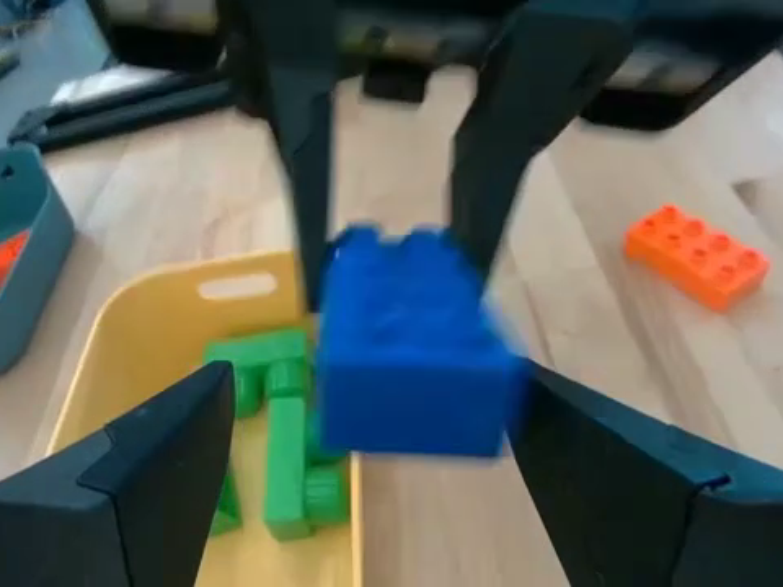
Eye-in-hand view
the orange block located at (705, 261) broader than 2 cm
Yes or no?
yes
How far would I have to move to get from the orange block located at (705, 261) to the blue block located at (420, 369) in a straight line in centimetres? A rough figure will do.
around 28 cm
Please compare the orange block located at (705, 261) and the green block located at (289, 524) and say which is nearer to the camera.
the green block
